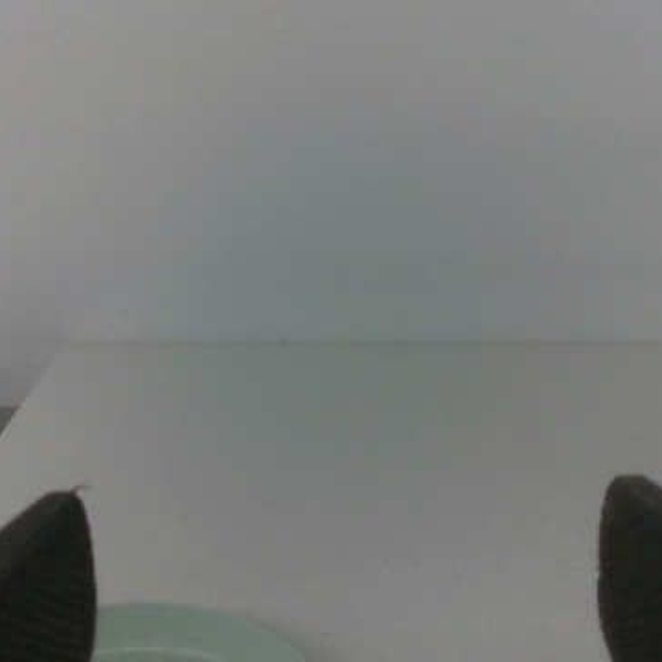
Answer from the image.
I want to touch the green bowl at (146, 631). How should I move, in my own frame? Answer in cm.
left 8.1, down 18.6 and forward 20.0
